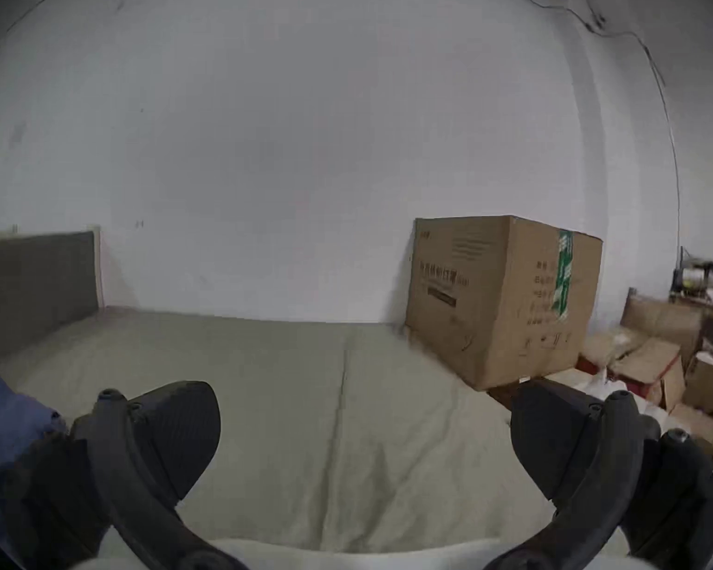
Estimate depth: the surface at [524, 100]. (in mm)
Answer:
That's 1105 millimetres.
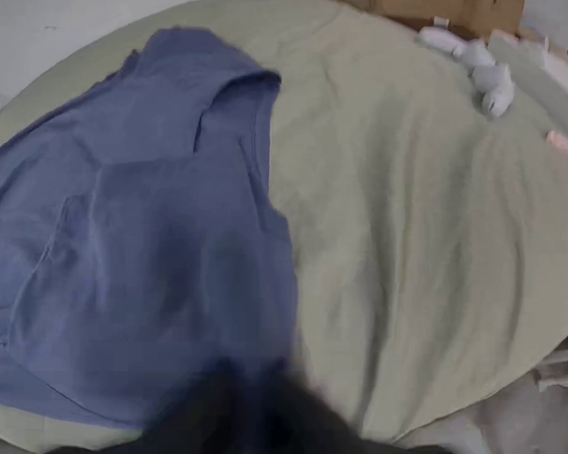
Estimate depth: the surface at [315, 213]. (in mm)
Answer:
That's 167 millimetres.
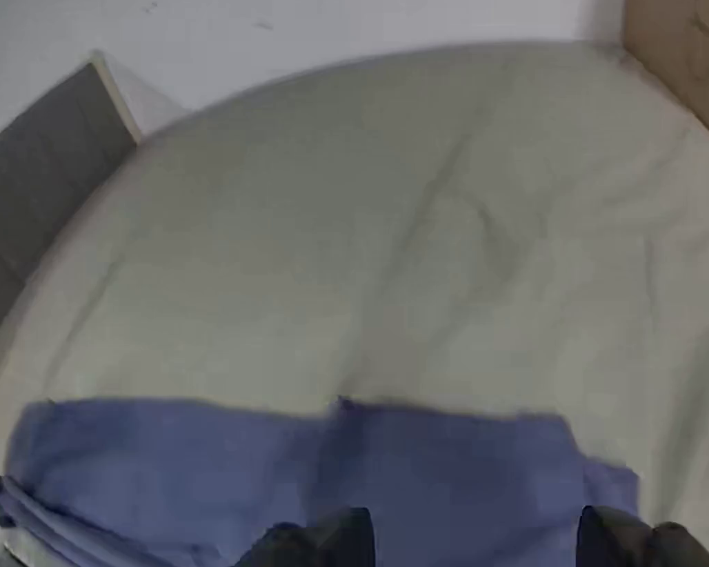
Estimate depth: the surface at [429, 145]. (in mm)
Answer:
That's 503 millimetres.
